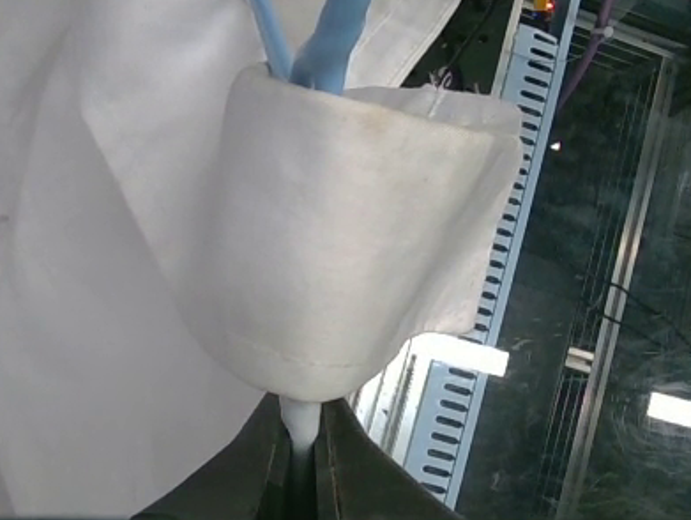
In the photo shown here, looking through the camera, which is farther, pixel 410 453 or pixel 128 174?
pixel 410 453

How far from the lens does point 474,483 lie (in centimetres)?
44.7

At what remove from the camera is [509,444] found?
17.86 inches

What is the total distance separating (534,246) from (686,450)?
0.573 feet

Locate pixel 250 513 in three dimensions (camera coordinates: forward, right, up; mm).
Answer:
(72, -10, -27)

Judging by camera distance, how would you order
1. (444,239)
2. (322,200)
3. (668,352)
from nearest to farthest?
1. (322,200)
2. (444,239)
3. (668,352)

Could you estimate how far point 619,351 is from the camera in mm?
474

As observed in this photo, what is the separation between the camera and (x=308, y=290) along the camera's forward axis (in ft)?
0.326

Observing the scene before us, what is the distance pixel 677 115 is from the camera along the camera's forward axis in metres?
0.507

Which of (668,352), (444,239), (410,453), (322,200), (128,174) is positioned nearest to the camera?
(322,200)

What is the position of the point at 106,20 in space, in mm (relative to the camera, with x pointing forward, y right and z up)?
(147, -51, 51)

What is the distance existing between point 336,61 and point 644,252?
17.51 inches

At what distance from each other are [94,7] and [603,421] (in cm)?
42.4

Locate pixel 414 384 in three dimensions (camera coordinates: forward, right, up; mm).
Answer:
(450, 45, -82)

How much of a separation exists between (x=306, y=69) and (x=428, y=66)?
39.4cm

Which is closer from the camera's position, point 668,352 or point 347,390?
point 347,390

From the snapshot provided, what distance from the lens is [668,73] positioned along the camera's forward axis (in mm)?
510

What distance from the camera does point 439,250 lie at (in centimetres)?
11.8

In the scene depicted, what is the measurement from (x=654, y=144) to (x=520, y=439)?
0.758ft

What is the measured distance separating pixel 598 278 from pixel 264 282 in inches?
16.61

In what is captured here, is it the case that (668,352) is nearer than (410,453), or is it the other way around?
(410,453)

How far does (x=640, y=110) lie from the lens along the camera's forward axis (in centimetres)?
50.3

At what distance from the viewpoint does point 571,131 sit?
0.492 metres
